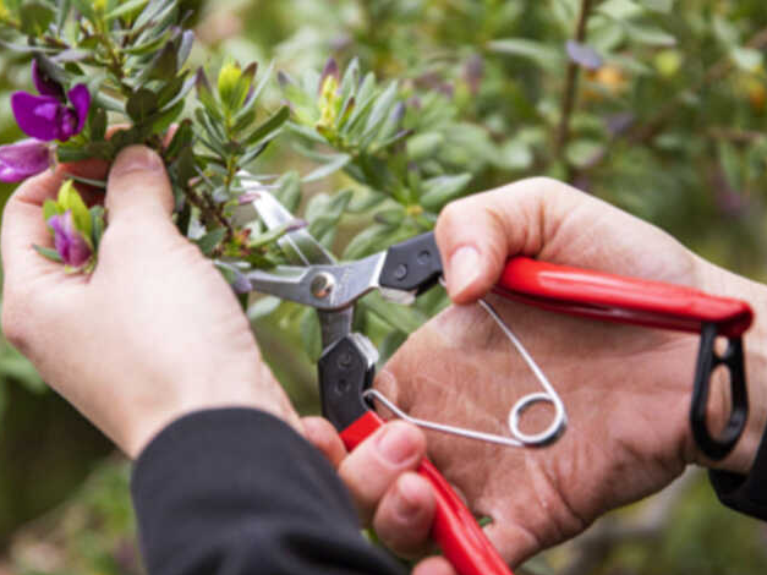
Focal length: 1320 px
- the metal blade near [317, 281] breadth (inches): 0.6
- the red handle near [620, 297] grasp width (inches): 0.5
- range to the metal blade near [317, 281] (inches): 17.9
- est. distance the wire spring near [511, 415] to the metal blade near [317, 281] (inches): 3.3
